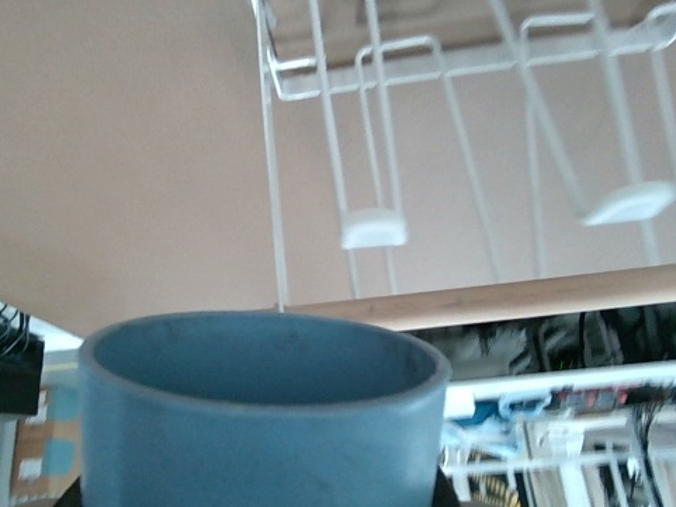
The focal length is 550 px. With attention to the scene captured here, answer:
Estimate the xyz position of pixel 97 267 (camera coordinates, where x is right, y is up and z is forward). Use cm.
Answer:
(-25.5, -1.5, 56.2)

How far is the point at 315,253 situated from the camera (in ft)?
1.927

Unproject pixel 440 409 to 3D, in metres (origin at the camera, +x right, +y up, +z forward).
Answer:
(0.019, -0.030, 0.104)

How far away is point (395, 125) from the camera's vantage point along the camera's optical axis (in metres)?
0.385

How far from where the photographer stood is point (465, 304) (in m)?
0.197

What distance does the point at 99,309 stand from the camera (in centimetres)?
68.8

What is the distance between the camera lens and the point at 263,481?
3.33 inches

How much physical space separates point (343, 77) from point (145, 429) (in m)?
0.283

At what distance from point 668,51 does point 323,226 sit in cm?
29.5

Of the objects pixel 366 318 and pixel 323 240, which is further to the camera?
pixel 323 240

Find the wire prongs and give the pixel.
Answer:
(375, 226)

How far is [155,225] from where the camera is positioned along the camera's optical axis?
489 mm

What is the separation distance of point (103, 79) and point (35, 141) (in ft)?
0.277

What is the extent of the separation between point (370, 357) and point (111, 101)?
0.267 m

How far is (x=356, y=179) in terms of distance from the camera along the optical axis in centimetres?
44.9

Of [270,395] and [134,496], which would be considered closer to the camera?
[134,496]

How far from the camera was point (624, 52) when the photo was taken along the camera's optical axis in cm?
33.4

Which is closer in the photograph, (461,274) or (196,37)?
(196,37)
